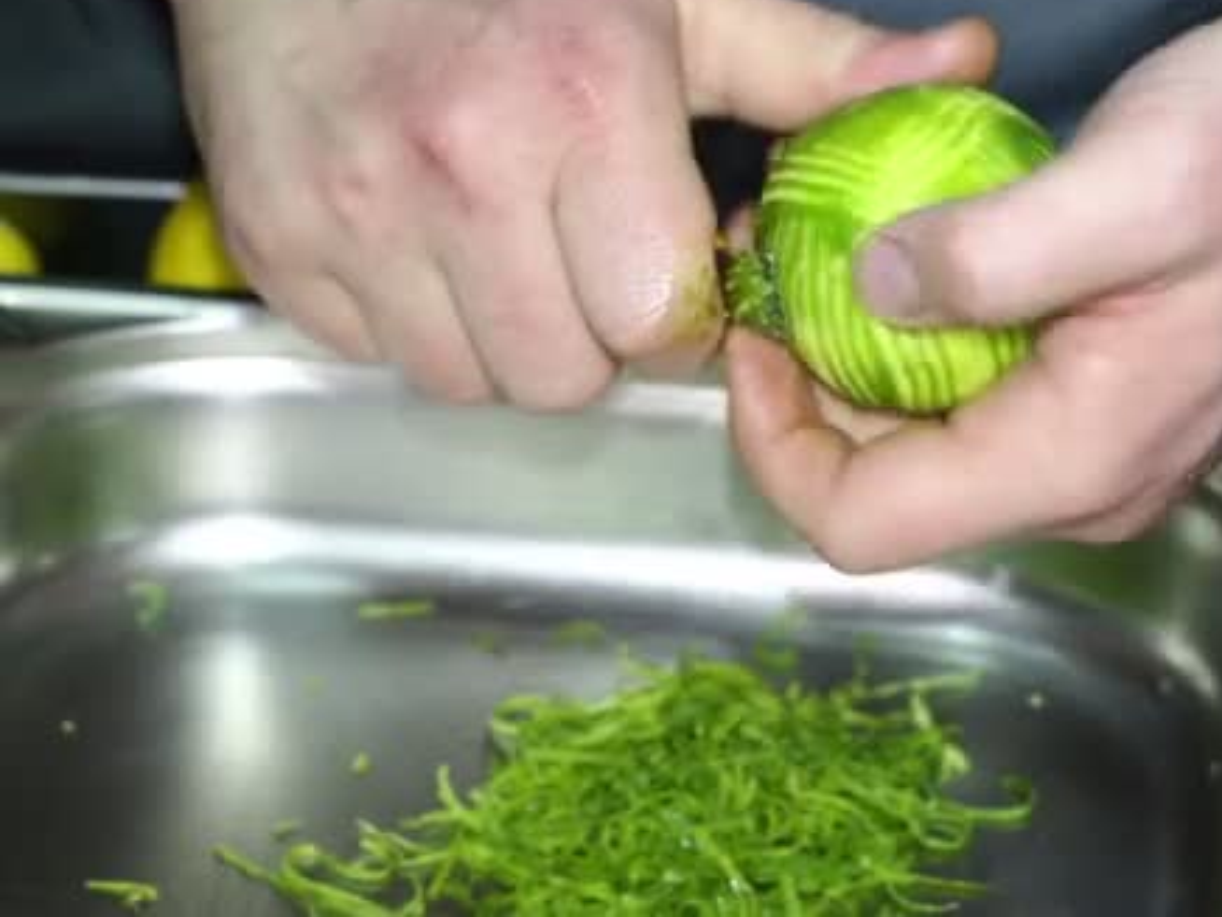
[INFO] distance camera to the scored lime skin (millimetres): 662
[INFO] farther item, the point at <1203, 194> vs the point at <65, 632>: point at <65, 632>
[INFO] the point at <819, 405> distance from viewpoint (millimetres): 714
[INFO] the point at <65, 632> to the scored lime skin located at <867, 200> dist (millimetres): 222
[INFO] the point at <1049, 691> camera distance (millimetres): 775
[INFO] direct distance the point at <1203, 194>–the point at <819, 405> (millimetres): 111
